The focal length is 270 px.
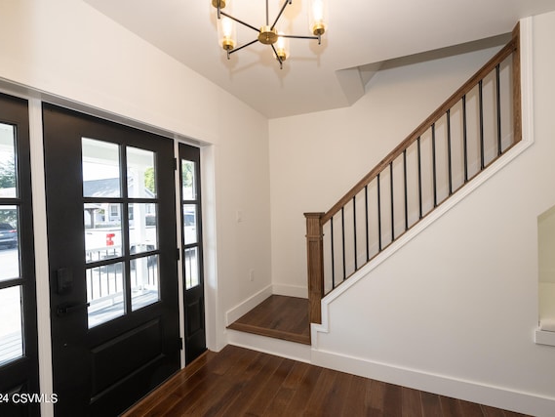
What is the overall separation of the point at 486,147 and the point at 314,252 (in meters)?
2.07

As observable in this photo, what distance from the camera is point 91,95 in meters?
1.66

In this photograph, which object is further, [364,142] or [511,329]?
[364,142]

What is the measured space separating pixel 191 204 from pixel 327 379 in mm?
1937

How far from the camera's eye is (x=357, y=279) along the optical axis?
2.27 metres

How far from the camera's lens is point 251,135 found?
3.29 meters

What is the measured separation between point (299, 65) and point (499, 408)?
3.02 metres

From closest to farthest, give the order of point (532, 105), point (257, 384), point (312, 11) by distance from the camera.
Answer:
1. point (312, 11)
2. point (532, 105)
3. point (257, 384)

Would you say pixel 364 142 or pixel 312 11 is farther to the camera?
pixel 364 142

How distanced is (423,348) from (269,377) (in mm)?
1274

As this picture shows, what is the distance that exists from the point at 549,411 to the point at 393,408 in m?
1.01

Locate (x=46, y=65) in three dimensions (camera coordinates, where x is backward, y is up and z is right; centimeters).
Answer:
(-148, 76, -123)

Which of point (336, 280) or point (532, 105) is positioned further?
point (336, 280)

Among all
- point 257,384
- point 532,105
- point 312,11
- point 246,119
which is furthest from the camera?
point 246,119

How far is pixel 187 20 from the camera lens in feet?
5.92

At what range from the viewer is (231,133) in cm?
292

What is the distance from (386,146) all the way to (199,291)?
256 centimetres

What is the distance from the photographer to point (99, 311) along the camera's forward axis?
1.82 metres

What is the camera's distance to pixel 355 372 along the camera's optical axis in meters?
2.29

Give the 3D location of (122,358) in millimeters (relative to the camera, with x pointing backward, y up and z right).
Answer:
(-1943, -1057, -1088)

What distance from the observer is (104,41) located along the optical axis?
5.73ft

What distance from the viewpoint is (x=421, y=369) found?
2.10 metres

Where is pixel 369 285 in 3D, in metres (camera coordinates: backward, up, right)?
(-2.25, -0.65, 0.77)
